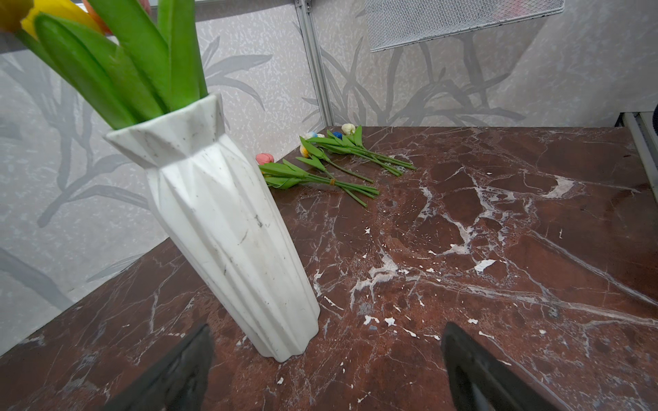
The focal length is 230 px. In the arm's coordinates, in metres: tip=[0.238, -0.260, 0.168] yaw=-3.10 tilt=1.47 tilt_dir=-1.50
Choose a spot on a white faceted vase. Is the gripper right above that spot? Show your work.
White faceted vase: at (213, 207)
Going straight down, the gripper lands: below the picture
Offset right in the picture ≈ -0.070 m
Offset up in the picture ≈ 0.078 m
Picture right, in the arm's axes = (cos(yaw), sin(yaw)) = (cos(-3.10), sin(-3.10)) = (-0.999, -0.042)
Picture up, in the arm's axes = (-sin(yaw), cos(yaw)) = (0.042, -0.999)
Move = offset right × picture right + offset up × picture up = -0.070 × (-0.999, -0.042) + 0.078 × (0.042, -0.999) = (0.073, -0.075) m
New position = tip + move = (0.238, -0.260) + (0.073, -0.075) = (0.311, -0.335) m
Length of the move = √(0.073² + (-0.075)²) = 0.105 m
Lined up (within 0.02 m)? 0.105 ≥ 0.02, so no
